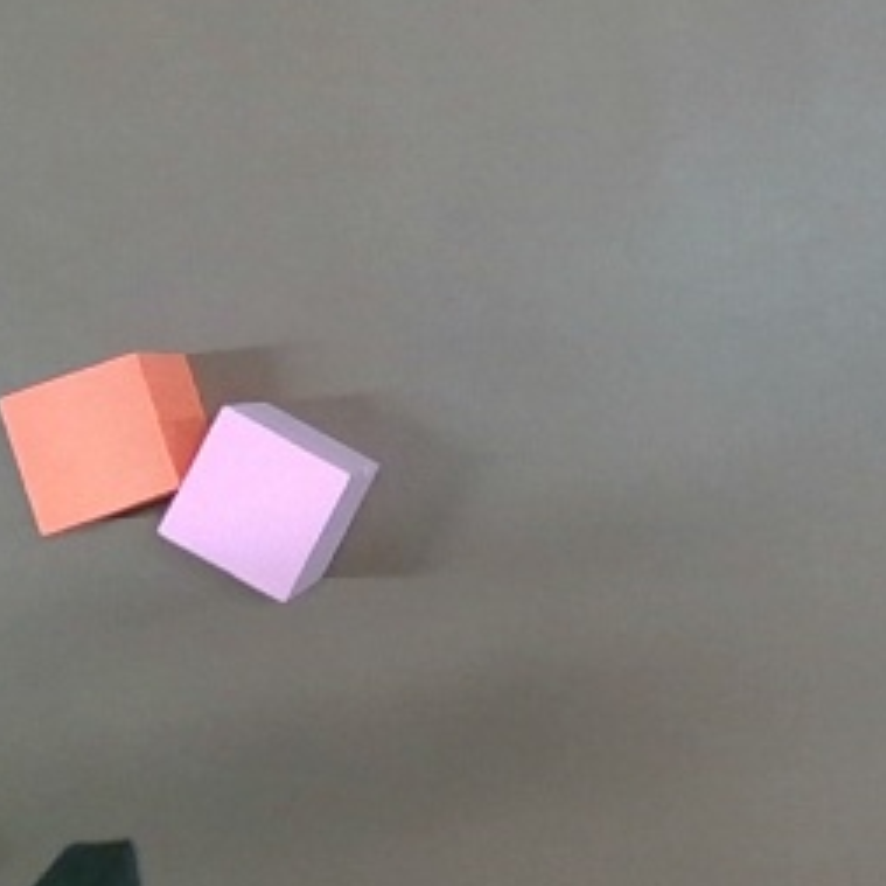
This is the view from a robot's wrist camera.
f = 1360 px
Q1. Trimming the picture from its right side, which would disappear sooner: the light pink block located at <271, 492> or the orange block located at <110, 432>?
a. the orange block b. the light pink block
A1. b

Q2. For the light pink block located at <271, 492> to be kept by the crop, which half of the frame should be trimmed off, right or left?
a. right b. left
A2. a

